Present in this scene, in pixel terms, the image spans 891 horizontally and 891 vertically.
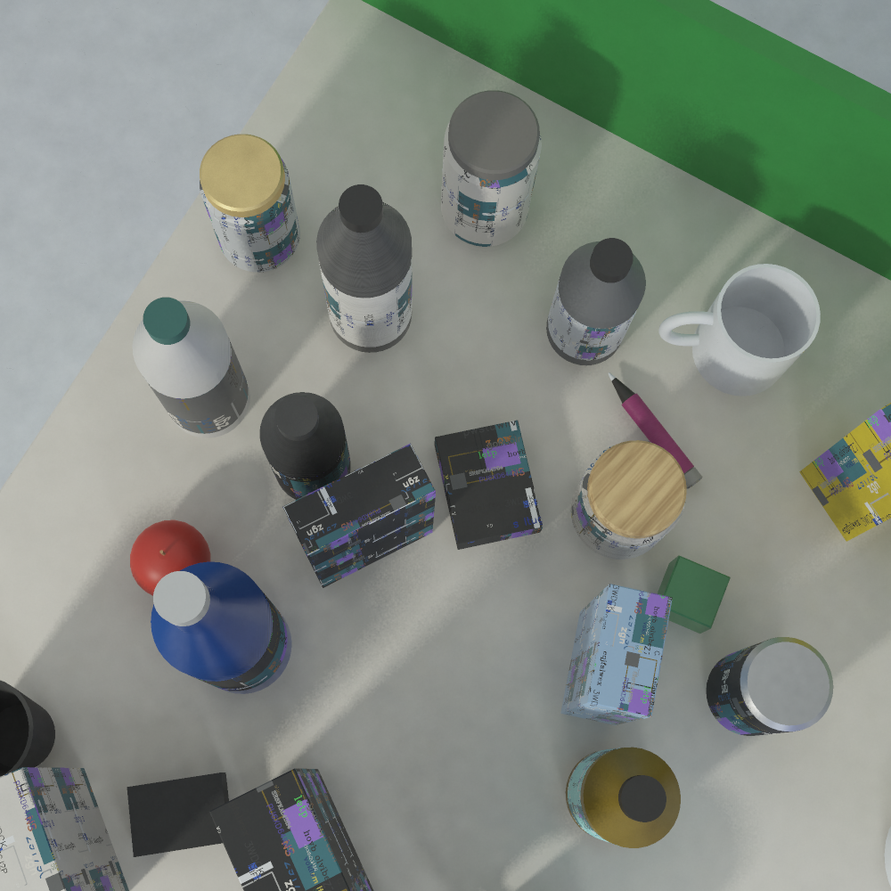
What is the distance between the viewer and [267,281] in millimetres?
1134

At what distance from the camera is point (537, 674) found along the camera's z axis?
1.062 m

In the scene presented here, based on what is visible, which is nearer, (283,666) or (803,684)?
(803,684)

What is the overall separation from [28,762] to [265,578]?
0.740 feet

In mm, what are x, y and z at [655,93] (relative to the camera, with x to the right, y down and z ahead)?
(169, -283, 1080)

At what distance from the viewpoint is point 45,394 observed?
6.649 ft

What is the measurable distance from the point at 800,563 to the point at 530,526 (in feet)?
0.735

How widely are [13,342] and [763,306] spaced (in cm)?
130.6

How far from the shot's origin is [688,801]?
1.041m

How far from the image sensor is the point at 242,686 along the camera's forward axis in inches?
38.59

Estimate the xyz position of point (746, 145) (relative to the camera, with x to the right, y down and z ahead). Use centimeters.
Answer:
(24.1, -24.1, 107.9)

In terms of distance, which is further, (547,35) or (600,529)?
(547,35)

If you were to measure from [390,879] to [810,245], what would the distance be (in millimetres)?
629

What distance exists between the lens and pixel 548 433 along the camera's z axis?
110.8 cm

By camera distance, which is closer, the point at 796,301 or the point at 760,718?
the point at 760,718

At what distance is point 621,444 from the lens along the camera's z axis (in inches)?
39.56

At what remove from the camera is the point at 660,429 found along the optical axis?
43.13 inches
